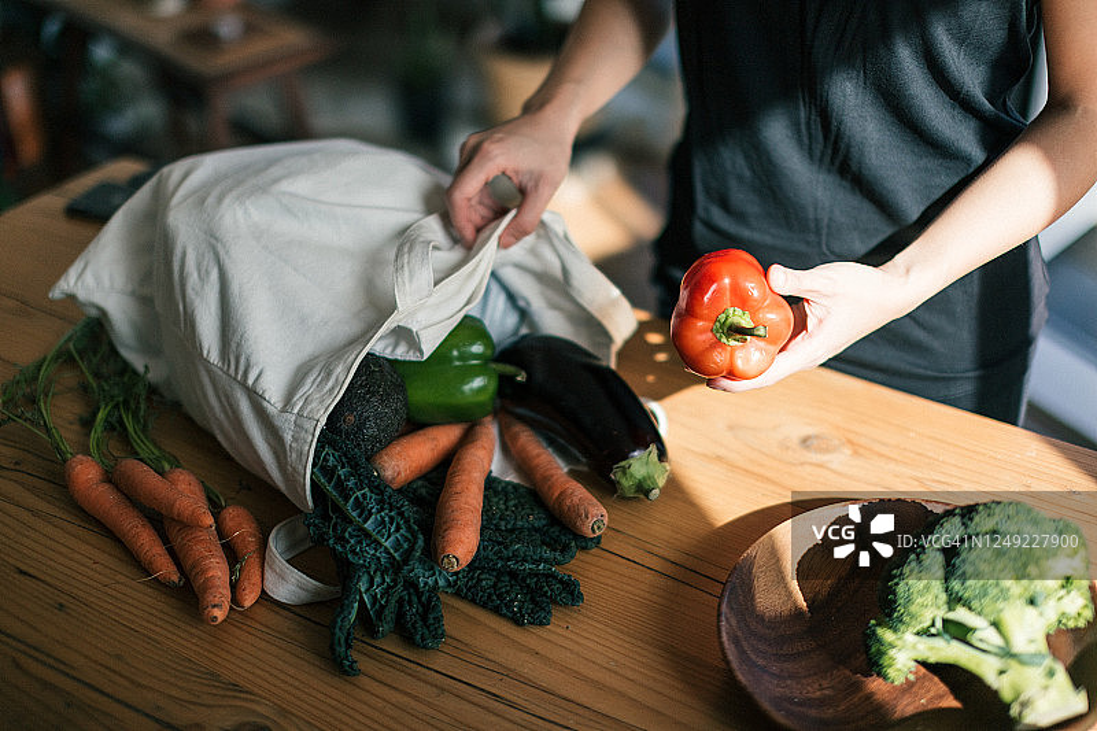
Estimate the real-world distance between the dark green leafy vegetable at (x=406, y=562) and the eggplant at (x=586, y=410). 0.190 meters.
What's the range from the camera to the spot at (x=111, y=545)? 0.869 meters.
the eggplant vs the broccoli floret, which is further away The eggplant.
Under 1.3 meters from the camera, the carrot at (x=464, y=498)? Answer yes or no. Yes.
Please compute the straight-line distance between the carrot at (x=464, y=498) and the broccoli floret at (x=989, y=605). 0.346 meters.
